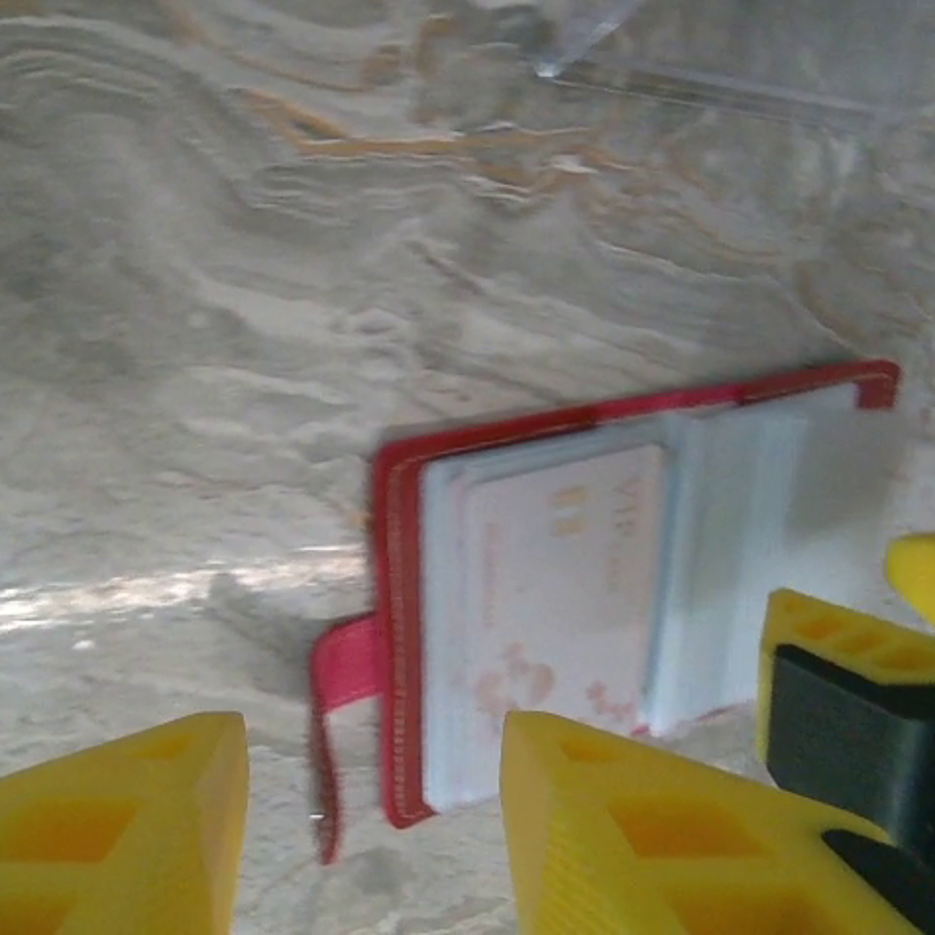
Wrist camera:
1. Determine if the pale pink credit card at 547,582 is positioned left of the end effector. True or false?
false
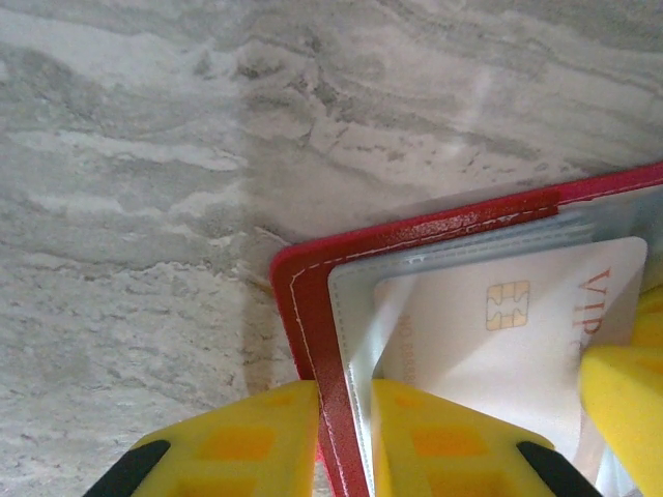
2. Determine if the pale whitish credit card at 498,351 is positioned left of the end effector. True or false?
false
